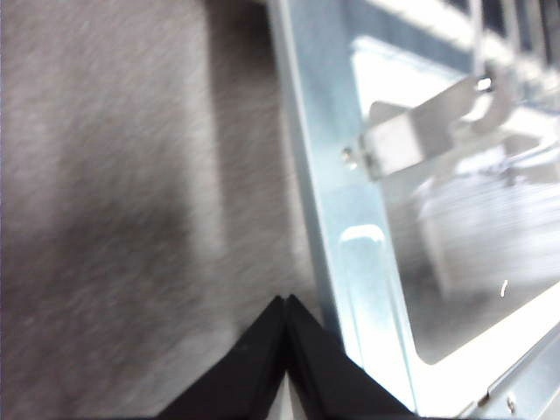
Input: If you measured from the camera, would the spot at pixel (291, 354) or the spot at pixel (207, 44) be closer?
A. the spot at pixel (291, 354) B. the spot at pixel (207, 44)
Output: A.
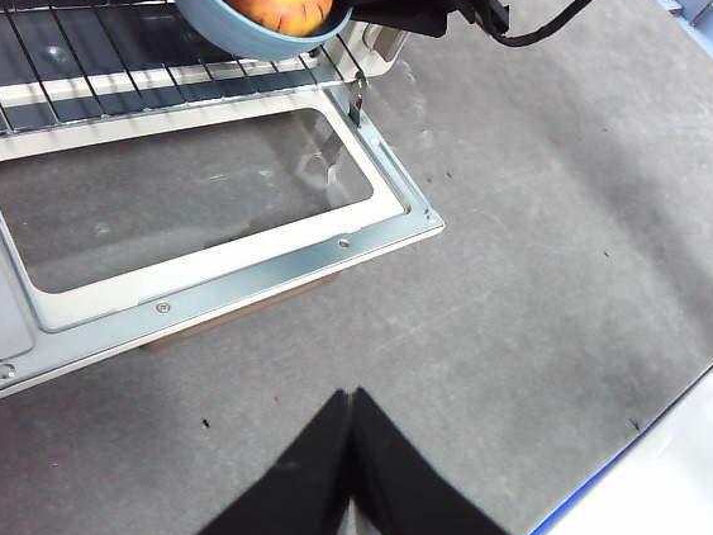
Input: If you measured from the camera, would the spot at pixel (275, 38) or the spot at pixel (499, 127) be closer?
A. the spot at pixel (499, 127) B. the spot at pixel (275, 38)
Output: B.
